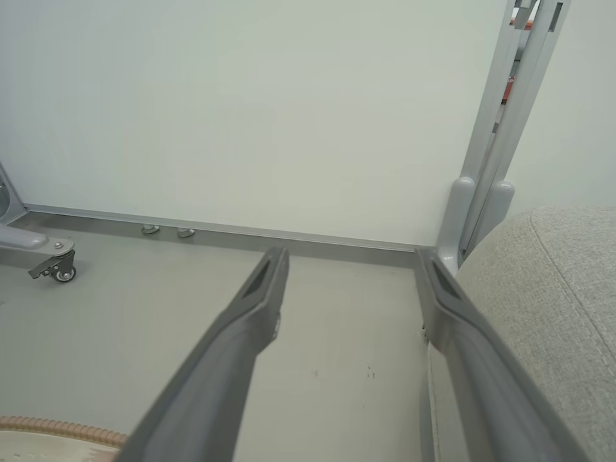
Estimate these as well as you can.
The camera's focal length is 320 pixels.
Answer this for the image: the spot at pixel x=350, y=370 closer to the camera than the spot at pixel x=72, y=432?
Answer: No
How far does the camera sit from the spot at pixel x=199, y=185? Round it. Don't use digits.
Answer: Sixty-three centimetres
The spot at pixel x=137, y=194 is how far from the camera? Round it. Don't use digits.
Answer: Sixty-seven centimetres
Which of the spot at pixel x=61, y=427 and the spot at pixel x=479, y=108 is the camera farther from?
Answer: The spot at pixel x=479, y=108
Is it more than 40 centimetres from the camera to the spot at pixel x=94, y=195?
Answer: Yes
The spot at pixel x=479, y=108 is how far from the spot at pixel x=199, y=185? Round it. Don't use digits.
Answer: Fifty-one centimetres
